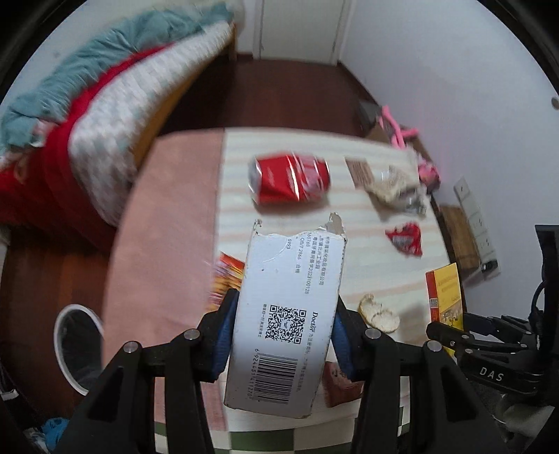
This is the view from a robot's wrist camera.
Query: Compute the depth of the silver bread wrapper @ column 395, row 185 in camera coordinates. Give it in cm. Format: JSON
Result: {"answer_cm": 28.8}
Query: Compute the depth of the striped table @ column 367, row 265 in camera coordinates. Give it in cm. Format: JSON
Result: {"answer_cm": 28.3}
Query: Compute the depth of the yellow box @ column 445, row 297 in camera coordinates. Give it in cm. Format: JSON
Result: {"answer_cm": 18.0}
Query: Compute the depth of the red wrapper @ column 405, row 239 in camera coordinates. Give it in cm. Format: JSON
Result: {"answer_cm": 27.8}
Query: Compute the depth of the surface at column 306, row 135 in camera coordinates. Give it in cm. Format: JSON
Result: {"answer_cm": 39.2}
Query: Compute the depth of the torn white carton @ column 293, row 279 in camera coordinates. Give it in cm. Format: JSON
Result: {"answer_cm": 9.5}
